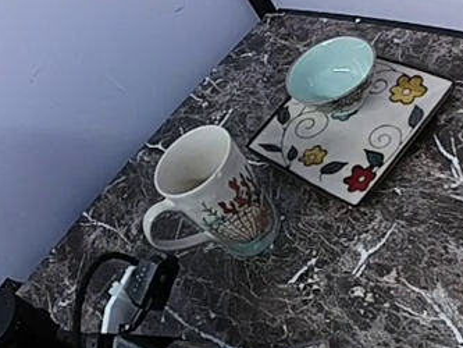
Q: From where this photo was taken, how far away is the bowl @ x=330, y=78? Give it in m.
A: About 0.601 metres from the camera.
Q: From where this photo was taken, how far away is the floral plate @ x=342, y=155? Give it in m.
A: About 0.558 metres from the camera.
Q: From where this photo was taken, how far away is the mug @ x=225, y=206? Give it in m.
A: About 0.475 metres from the camera.
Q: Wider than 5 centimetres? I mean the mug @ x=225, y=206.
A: yes
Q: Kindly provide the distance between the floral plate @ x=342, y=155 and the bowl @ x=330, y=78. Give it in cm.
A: Roughly 11.1 centimetres.
